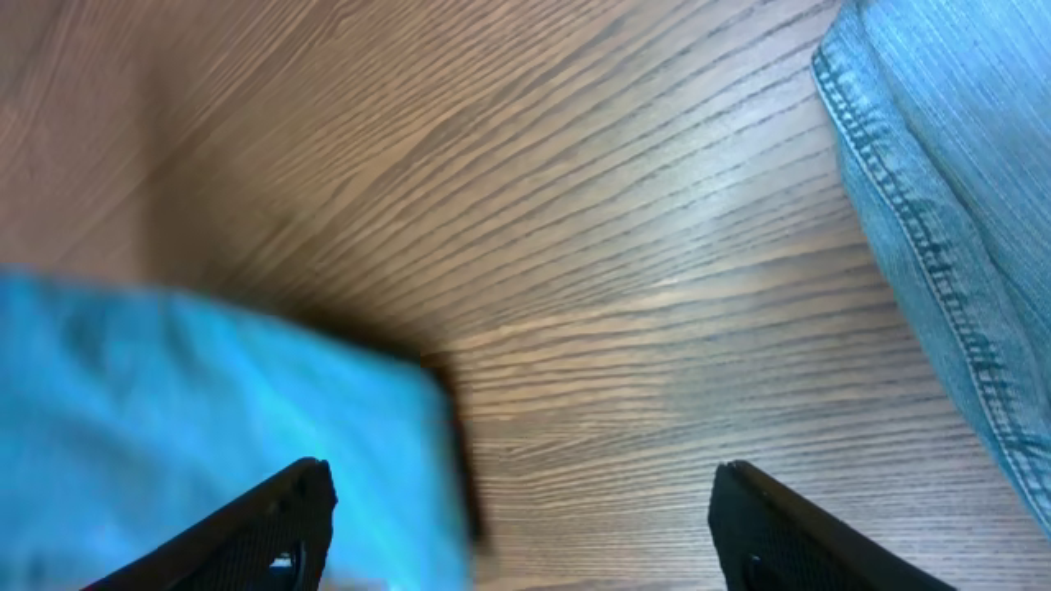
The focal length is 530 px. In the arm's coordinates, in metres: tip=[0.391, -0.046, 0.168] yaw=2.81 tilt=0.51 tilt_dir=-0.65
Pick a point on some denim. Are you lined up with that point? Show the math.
Denim: at (931, 66)
Where the gripper would land: (703, 277)
Gap right in the image ~ 0.067 m
Gap up in the image ~ 0.084 m
Image right, in the arm's axes = (cos(yaw), sin(yaw)) = (cos(2.81), sin(2.81)) = (-0.946, 0.326)
Image up, in the arm's axes = (-sin(yaw), cos(yaw)) = (-0.326, -0.946)
Move = gap right * image right + gap up * image up = 0.067 * (-0.946, 0.326) + 0.084 * (-0.326, -0.946) = (-0.091, -0.058) m
Goal = tip + move = (0.391, -0.046) + (-0.091, -0.058) = (0.300, -0.104) m
Distance to move = sqrt((-0.091)**2 + (-0.058)**2) = 0.108 m
Lined up (within 0.02 m)? 0.108 >= 0.02, so no
